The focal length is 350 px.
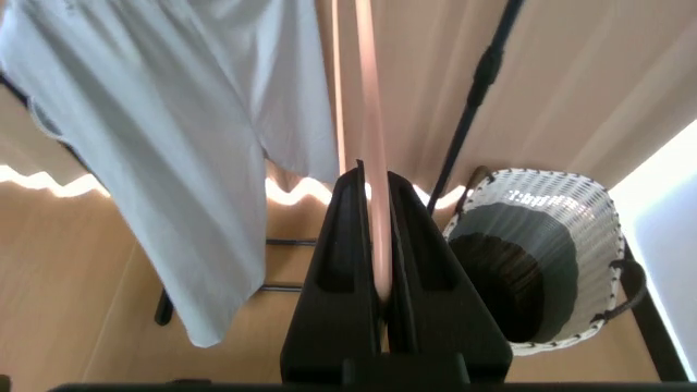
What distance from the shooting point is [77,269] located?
108.7 centimetres

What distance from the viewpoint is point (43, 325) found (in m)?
1.014

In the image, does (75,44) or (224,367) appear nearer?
(75,44)

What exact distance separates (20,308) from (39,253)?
17.0 cm

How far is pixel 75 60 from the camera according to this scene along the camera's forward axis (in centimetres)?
35.9

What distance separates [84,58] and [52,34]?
33 millimetres

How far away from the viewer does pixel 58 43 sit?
1.115ft

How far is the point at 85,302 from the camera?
1045 millimetres

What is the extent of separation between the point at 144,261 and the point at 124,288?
0.092 metres

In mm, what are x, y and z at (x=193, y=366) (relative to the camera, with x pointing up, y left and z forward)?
(-469, 432, 972)

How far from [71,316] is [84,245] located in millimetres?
221

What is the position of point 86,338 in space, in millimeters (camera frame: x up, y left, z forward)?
(-404, 755, 1000)

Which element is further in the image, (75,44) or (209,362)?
(209,362)

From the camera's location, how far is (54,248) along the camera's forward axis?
1.115 meters

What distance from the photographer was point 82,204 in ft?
3.902

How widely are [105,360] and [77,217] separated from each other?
491mm

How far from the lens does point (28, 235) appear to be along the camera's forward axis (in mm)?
1129

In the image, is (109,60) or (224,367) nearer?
(109,60)

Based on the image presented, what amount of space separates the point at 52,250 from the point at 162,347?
1.657 ft

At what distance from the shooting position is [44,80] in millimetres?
346

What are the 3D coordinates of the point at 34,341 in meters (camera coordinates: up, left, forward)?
(-0.410, 0.900, 0.994)
